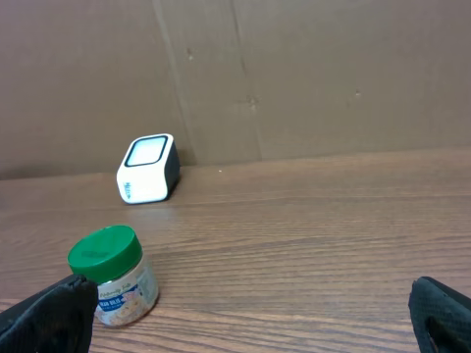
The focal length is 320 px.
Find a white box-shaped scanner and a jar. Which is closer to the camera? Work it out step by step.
White box-shaped scanner: at (147, 176), depth ~ 54.9 cm
Jar: at (108, 259), depth ~ 29.4 cm
Compare the depths: 29.4 < 54.9
Closer to the camera: jar
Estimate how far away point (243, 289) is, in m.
0.345
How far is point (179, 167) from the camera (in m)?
0.642
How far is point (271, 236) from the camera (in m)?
0.420
